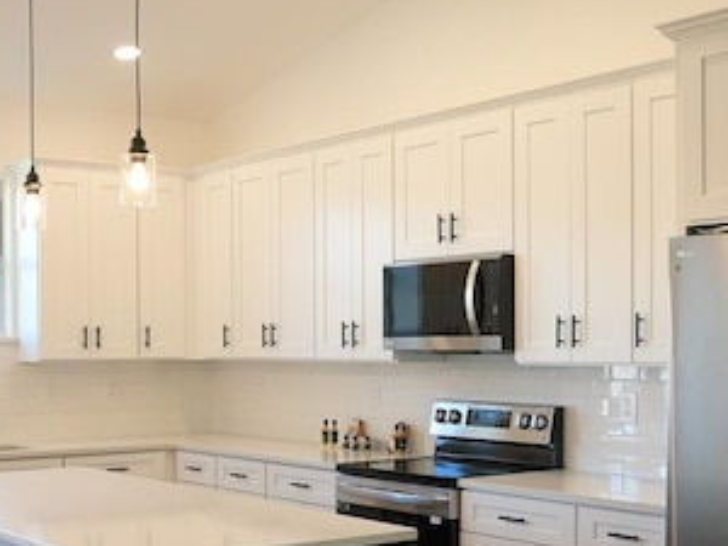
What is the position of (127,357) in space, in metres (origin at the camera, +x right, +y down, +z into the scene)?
(-1.37, 0.49, 7.15)

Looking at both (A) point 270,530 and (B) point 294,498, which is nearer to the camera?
(A) point 270,530

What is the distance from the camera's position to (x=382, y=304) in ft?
19.5

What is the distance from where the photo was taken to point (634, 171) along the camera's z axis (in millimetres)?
4721

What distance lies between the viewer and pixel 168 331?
7.28m

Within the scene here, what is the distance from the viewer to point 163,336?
286 inches

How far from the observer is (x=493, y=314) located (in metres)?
5.21

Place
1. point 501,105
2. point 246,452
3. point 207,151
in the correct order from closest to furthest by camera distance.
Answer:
point 501,105 < point 246,452 < point 207,151

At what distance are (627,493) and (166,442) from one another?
10.7 feet

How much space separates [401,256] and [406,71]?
40.2 inches

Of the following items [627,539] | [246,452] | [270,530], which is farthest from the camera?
[246,452]

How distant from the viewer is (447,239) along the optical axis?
5.52 m

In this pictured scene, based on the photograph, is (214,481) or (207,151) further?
(207,151)

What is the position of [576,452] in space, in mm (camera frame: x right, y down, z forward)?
(910, 769, 5266)

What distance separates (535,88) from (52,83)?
2926 mm

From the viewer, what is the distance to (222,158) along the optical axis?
762 cm

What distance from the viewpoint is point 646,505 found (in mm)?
4199

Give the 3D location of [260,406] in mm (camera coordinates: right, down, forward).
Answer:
(-614, 795, 7334)

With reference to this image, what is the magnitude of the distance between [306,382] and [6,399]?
1.72 metres

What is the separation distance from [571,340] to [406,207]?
1186 millimetres

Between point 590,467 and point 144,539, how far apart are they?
7.92 feet

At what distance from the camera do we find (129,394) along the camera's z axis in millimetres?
7505

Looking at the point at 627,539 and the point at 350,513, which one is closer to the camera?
the point at 627,539
